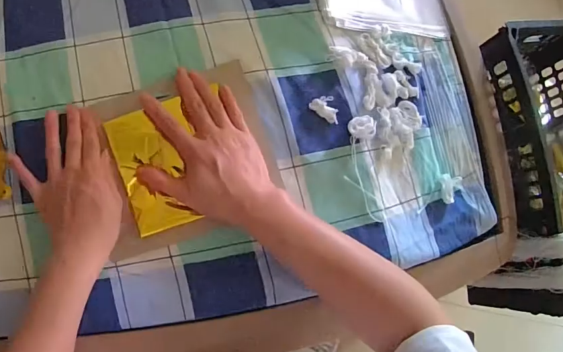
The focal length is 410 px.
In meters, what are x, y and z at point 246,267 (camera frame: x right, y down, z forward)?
(-0.033, 0.093, 0.413)

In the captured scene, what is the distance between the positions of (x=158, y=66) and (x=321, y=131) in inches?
7.55

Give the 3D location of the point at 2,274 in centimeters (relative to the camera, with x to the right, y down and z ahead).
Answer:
(-27.1, 10.6, 33.6)

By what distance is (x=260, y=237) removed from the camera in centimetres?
38.3

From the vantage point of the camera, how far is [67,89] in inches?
15.04

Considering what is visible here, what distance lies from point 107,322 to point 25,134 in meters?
0.212

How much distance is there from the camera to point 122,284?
372mm

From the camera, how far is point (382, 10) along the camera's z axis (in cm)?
50.8

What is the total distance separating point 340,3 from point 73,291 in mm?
439

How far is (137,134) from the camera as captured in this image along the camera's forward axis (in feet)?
1.293

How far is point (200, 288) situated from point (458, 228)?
328 millimetres

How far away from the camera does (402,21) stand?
52.0 centimetres

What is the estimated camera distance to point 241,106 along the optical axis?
0.434 meters

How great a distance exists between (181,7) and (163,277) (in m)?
0.298

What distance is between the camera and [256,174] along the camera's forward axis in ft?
1.315

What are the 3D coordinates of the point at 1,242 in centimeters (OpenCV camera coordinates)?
(-27.3, 7.2, 34.0)

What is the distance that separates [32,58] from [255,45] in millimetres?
251

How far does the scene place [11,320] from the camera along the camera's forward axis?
334 mm
